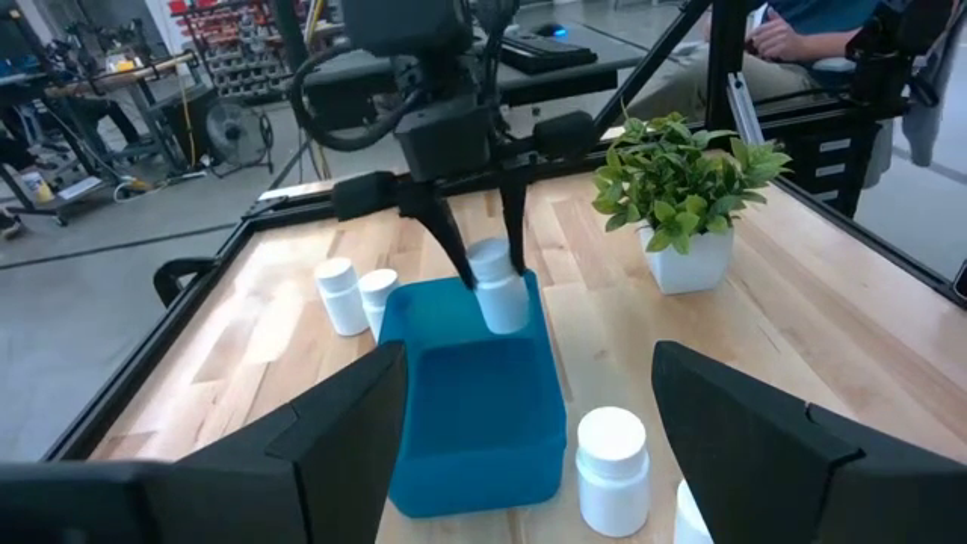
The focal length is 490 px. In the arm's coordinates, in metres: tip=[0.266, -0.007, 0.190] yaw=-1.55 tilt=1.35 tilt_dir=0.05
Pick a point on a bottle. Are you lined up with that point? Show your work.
Bottle: at (612, 460)
Spot straight below the gripper: below the image
Gap right in the image: about 0.031 m
Gap up in the image: about 0.073 m
Image right, in the arm's axes = (cos(yaw), sin(yaw)) = (cos(-1.55), sin(-1.55)) = (0.021, -1.000)
Image up, in the arm's axes = (-sin(yaw), cos(yaw)) = (1.000, 0.021)
Move = gap right * image right + gap up * image up = 0.031 * (0.021, -1.000) + 0.073 * (1.000, 0.021) = (0.074, -0.029) m
New position = tip + move = (0.266, -0.007) + (0.074, -0.029) = (0.340, -0.036) m
Length of the move = sqrt(0.074^2 + (-0.029)^2) = 0.079 m
Lined up (within 0.02 m)? 0.079 >= 0.02, so no
